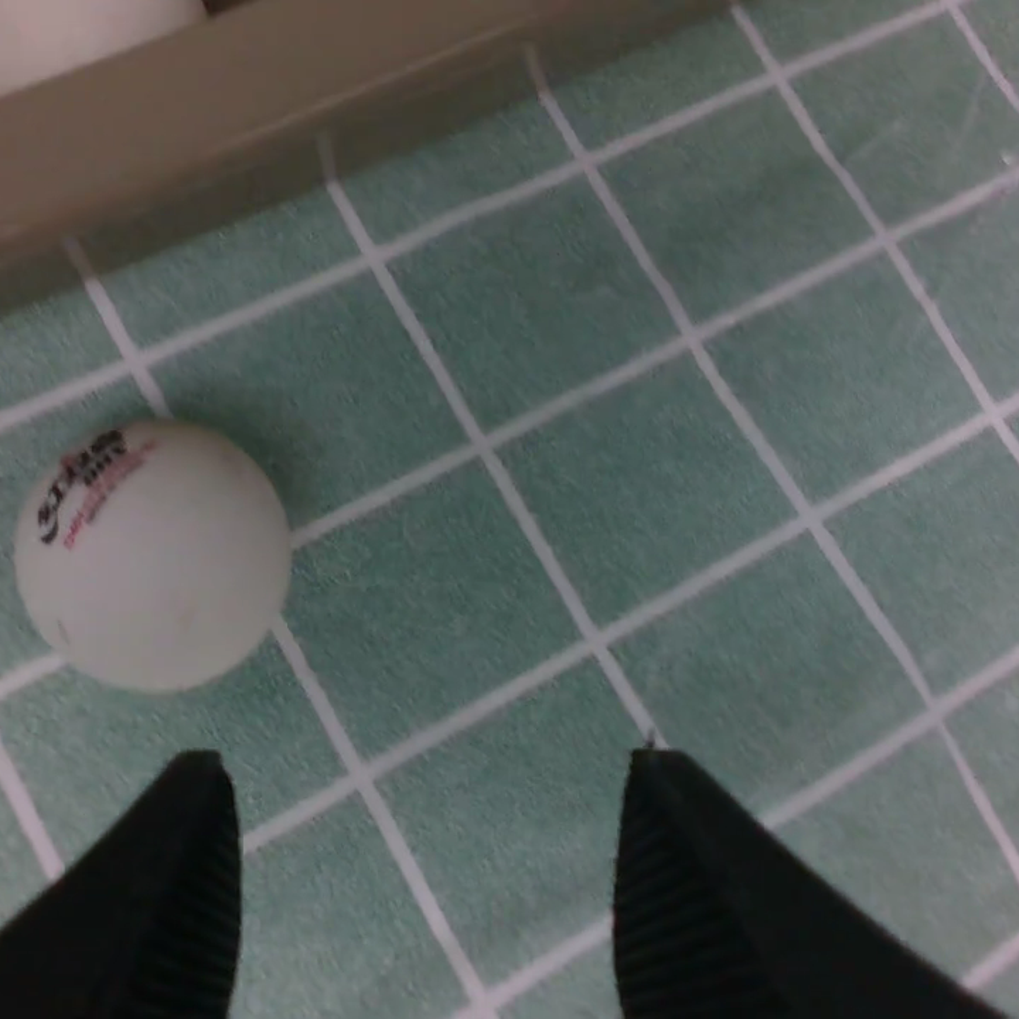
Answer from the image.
Quick check: width of the table tennis ball near (152, 556)?
A) 4 centimetres
B) 2 centimetres
Answer: A
Need depth of the table tennis ball near (152, 556) from the camera.
A) 18 centimetres
B) 11 centimetres
Answer: A
